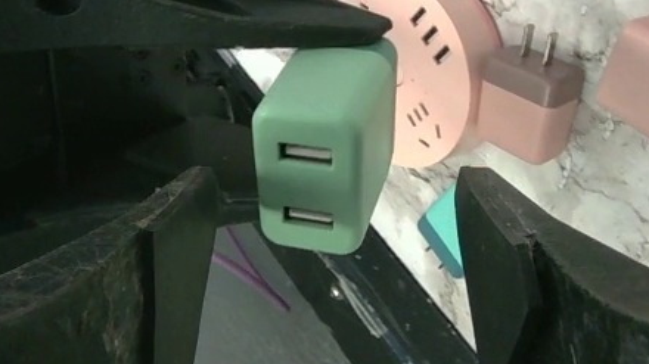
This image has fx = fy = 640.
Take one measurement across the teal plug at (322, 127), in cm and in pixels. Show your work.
Physical size ≈ 5.0 cm
Endpoints: (317, 251), (326, 50)
Size in the image = √((326 − 317)² + (251 − 50)²) = 201 px
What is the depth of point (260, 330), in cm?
61.4
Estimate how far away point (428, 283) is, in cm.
41.6
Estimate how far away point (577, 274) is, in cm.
8.2
